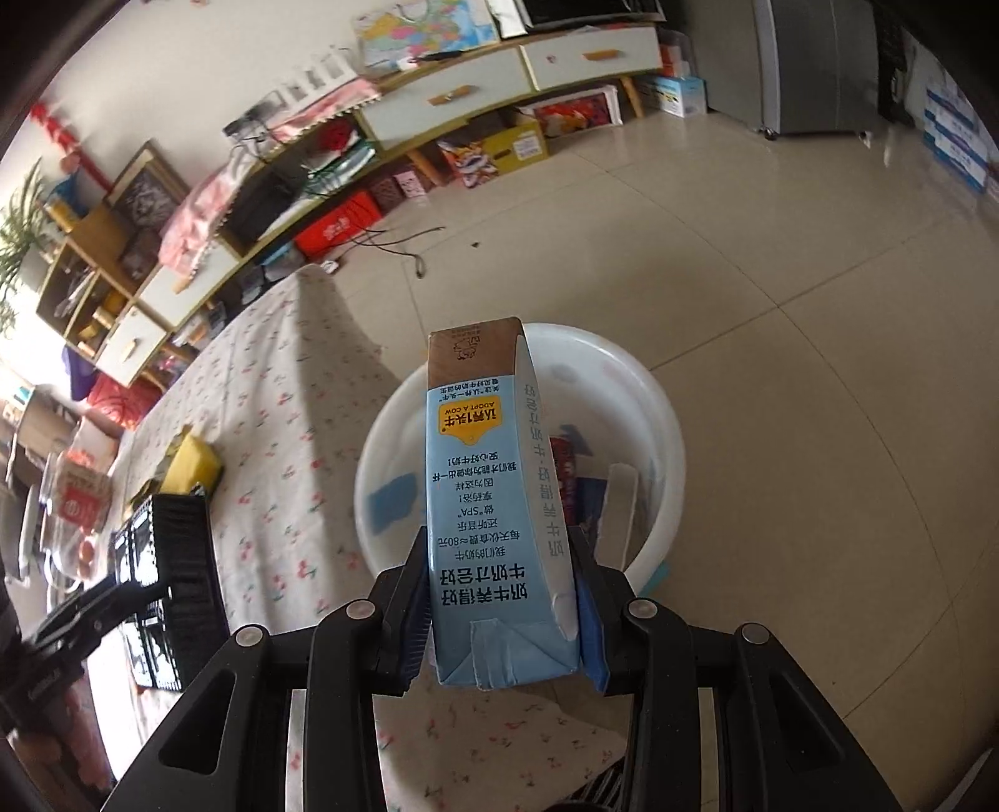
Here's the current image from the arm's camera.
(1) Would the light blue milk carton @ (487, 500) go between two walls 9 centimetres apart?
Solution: Yes.
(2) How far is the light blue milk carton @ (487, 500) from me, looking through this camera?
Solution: It's 10.5 centimetres away.
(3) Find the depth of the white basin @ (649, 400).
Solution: I'd say 19.3 centimetres.
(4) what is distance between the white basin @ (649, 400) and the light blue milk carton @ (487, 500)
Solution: Just about 12.6 centimetres.
